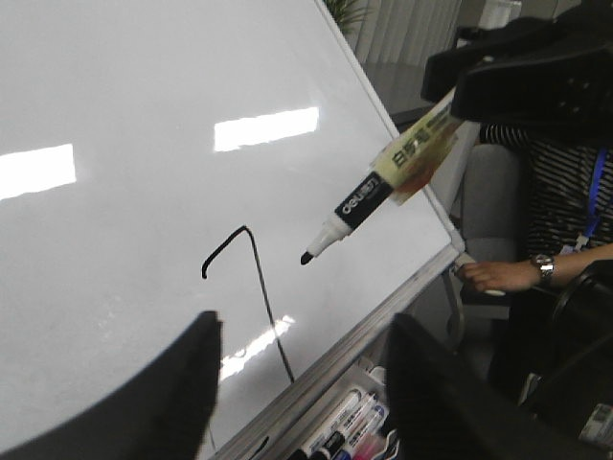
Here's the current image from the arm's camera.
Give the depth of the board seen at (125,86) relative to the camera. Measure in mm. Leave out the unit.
334

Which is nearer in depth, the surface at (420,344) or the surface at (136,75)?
surface at (420,344)

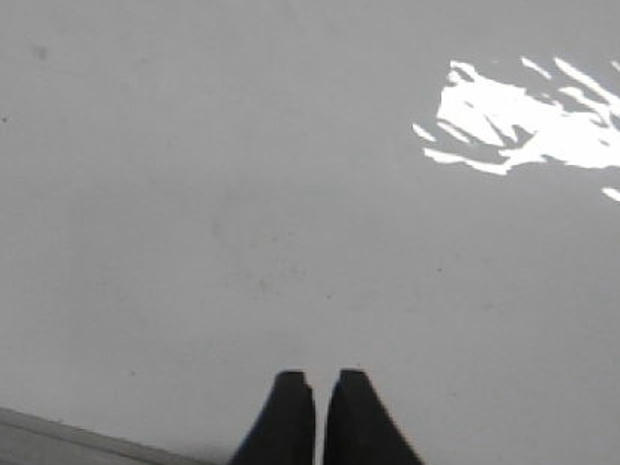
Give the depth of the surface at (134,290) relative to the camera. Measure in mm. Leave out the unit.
172

